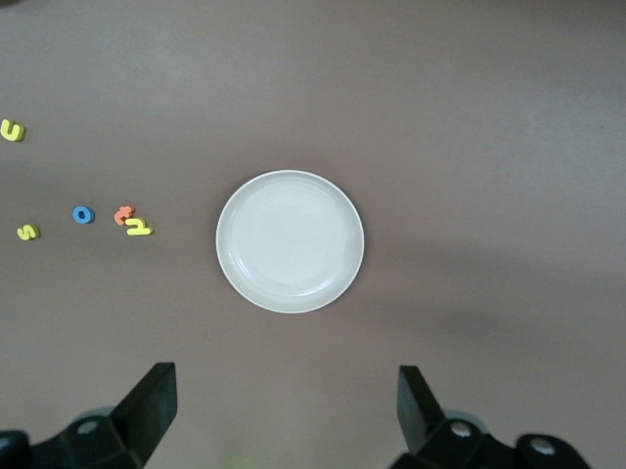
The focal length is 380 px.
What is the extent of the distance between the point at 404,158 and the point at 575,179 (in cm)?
23.0

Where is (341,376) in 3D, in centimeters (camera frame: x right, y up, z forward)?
(4.0, -21.6, 57.8)

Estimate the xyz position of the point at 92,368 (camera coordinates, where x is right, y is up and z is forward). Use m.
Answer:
(-0.352, -0.210, 0.592)

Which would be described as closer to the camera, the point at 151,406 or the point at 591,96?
the point at 151,406

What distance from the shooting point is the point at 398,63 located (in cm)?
47.4

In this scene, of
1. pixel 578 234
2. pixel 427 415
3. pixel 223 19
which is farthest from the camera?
pixel 578 234

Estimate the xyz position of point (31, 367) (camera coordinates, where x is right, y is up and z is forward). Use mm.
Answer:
(-450, -210, 595)

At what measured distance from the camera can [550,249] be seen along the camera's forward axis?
522 mm

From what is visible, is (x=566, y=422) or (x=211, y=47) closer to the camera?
(x=211, y=47)

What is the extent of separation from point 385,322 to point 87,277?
44.6 cm

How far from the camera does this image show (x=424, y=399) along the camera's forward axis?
12.0 centimetres

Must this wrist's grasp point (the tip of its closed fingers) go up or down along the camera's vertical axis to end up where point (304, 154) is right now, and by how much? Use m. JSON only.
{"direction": "up", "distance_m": 0.168}

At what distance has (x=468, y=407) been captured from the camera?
1.909 feet

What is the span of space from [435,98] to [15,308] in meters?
0.682

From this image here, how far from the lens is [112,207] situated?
20.87 inches

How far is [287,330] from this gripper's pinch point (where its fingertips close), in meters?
0.410

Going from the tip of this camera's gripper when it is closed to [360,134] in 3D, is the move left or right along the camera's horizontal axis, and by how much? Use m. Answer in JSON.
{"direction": "right", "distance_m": 0.070}

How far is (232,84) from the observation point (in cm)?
48.7

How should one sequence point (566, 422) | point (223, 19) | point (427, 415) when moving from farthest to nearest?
point (566, 422), point (223, 19), point (427, 415)

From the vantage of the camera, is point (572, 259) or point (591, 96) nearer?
point (591, 96)

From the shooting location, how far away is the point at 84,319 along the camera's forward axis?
1.879 ft

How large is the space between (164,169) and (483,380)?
55.9 cm

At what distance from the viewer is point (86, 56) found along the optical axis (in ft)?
1.592

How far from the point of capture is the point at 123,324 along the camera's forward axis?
57.2 cm

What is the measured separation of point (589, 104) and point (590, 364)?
375mm

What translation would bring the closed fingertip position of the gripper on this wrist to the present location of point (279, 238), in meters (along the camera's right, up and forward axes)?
(-0.039, 0.056, 0.362)

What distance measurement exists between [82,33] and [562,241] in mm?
695
